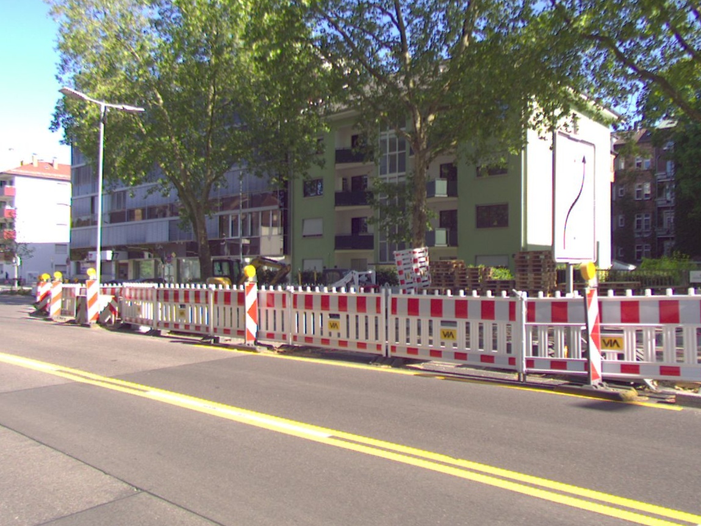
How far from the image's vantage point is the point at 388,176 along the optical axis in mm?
38164

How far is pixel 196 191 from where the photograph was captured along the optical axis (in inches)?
1588

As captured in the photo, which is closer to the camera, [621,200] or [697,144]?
[697,144]

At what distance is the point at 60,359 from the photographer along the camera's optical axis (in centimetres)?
1019

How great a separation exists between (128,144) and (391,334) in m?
24.9

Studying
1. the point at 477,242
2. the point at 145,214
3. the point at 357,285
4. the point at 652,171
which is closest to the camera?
the point at 357,285

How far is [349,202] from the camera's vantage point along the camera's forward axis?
39372mm

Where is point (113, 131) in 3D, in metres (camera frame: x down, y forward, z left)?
(-7.26, 34.56, 13.40)

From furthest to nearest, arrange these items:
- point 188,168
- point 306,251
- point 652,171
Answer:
1. point 652,171
2. point 306,251
3. point 188,168

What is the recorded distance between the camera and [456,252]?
36022mm

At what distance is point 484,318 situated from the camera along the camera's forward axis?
8.05m

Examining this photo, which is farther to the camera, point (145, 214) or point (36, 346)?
point (145, 214)

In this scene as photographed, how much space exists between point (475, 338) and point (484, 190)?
15699 mm

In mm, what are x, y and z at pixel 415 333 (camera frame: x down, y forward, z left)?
(2475, 21931, -2364)

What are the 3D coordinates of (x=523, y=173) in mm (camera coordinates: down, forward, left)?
(-4578, 32020, -9127)

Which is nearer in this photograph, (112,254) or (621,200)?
(112,254)

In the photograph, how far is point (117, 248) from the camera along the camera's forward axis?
195ft

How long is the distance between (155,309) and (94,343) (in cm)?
150

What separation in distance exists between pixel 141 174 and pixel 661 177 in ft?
206

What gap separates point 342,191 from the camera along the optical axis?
41.3 metres

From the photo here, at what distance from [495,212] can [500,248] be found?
5.50m

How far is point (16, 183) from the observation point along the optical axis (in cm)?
8011

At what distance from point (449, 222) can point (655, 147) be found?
38.9 m
